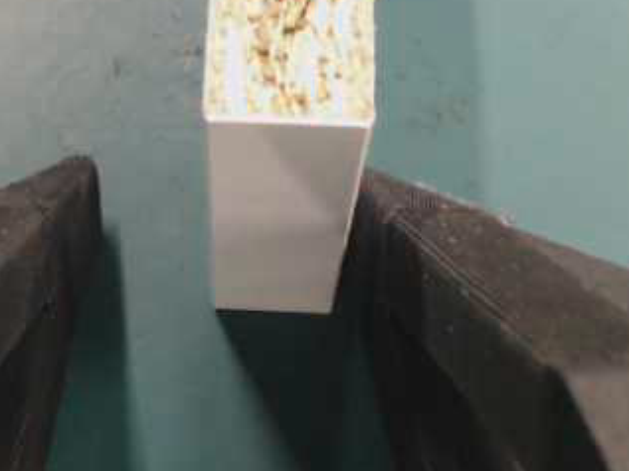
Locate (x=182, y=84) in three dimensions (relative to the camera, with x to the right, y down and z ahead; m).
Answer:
(-0.018, -0.021, 0.170)

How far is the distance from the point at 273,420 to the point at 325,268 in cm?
2.0

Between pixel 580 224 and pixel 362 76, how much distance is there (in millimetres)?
65

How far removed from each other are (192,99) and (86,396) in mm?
43

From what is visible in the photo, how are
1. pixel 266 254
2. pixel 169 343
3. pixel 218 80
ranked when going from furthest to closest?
1. pixel 169 343
2. pixel 266 254
3. pixel 218 80

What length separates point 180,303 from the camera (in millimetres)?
159

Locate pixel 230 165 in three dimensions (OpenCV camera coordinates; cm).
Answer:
(-0.8, -0.6, 11.6)

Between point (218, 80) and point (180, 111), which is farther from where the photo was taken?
point (180, 111)

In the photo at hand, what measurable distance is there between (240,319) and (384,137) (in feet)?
0.105

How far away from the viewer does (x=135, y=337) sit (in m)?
0.157

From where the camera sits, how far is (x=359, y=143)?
113 millimetres

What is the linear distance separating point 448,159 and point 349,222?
0.031 meters

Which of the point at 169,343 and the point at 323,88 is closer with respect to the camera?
the point at 323,88

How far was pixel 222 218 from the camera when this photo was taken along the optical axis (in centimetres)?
12.8

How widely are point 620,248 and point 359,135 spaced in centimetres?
6.6

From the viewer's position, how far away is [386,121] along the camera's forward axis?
171 mm

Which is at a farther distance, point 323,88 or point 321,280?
point 321,280

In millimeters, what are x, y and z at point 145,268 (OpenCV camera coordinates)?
(-22, 4, 160)

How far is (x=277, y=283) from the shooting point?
14.7 centimetres

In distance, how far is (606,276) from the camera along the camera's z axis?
4.28 inches

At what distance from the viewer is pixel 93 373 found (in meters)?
0.155

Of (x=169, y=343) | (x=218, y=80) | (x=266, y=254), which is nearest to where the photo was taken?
(x=218, y=80)

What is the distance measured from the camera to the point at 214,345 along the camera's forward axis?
6.19 inches
